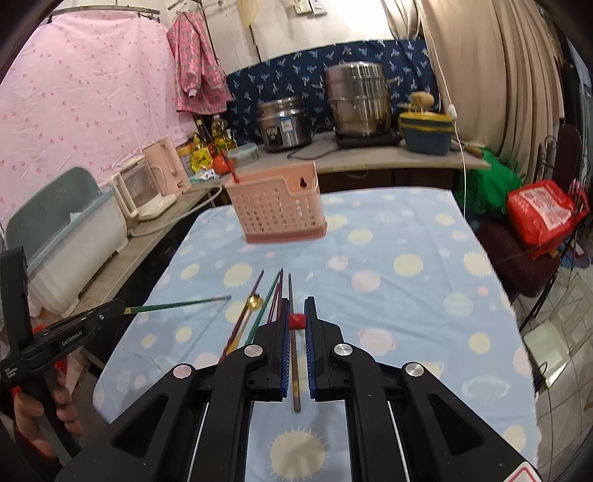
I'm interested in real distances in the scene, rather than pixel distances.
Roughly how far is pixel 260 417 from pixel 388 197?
0.55 metres

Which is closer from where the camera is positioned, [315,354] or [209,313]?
[315,354]

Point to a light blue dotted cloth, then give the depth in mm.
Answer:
(408, 297), 307 mm

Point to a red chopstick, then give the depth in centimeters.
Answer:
(240,319), 34.8 centimeters

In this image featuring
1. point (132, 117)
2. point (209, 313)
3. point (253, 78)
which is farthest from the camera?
point (253, 78)

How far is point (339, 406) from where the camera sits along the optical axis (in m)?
0.21

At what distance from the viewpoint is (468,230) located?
1.273 feet

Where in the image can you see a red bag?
(542, 211)

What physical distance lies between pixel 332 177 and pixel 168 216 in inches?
23.77

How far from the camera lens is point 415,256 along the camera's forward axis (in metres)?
0.37

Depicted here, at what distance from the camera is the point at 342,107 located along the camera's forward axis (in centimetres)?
78.2

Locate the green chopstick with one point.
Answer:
[178,304]

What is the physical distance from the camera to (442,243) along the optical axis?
0.37m

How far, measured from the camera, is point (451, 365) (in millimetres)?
207

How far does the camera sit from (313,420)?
0.672ft

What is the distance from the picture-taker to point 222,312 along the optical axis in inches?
14.50

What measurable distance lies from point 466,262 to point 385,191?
31.8 centimetres

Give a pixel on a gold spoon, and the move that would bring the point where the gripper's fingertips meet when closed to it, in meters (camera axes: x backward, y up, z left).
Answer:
(254, 300), offset (-0.235, -0.047, 0.072)

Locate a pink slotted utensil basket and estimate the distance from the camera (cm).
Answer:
(278, 210), 45.2 cm

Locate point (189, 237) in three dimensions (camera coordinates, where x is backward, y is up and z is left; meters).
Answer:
(-0.631, 0.036, 0.325)

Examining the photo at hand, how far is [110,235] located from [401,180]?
1.02 metres

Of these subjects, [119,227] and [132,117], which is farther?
[132,117]

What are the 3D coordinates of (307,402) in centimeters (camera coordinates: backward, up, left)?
(-22.4, -17.8, -1.1)
